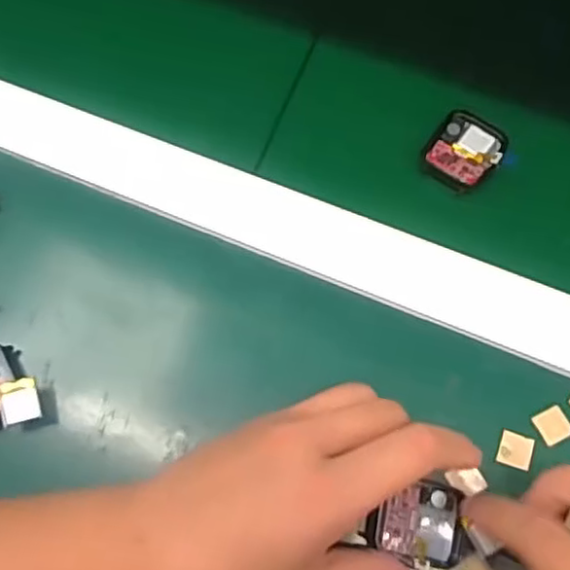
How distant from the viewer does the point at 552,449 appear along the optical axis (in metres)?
0.326

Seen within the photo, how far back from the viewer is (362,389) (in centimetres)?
30.2

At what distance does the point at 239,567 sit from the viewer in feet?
0.816

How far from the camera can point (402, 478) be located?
0.254 m

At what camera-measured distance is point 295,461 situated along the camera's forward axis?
0.255 metres

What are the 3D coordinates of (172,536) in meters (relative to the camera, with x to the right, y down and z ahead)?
(-0.043, 0.097, 0.248)

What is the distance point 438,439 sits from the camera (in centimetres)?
25.8

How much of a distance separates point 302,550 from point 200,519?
41 millimetres

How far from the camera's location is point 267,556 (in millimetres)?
250

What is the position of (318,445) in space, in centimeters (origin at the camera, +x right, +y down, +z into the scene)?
(1.3, 6.4, 26.0)

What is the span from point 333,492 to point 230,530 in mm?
42

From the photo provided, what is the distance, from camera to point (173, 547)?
0.808 ft

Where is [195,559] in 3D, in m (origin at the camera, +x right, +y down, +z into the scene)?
(-0.034, 0.104, 0.245)

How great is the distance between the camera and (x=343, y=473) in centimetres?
25.4
